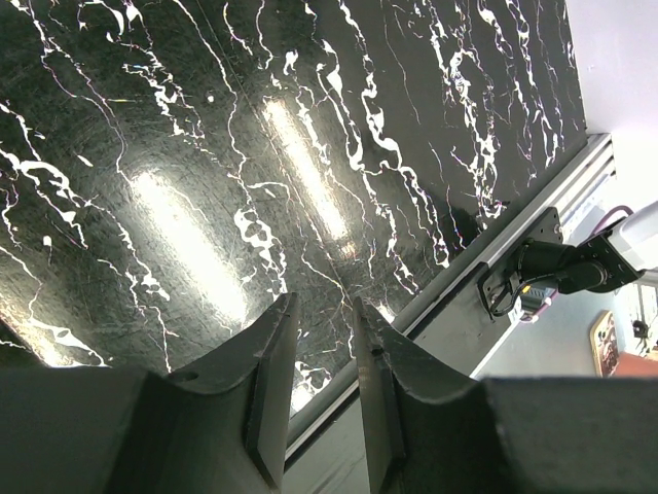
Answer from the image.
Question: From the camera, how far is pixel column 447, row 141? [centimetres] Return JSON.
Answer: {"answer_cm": 46.8}

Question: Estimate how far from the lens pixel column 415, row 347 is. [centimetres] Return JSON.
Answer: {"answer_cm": 9.5}

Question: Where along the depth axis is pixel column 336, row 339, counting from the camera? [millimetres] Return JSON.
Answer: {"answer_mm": 416}

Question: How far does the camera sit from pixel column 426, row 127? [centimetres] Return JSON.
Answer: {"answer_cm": 44.6}

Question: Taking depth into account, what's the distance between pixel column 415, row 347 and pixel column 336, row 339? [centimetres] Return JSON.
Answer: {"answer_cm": 32.8}

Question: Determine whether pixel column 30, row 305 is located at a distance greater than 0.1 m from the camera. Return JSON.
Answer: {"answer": true}

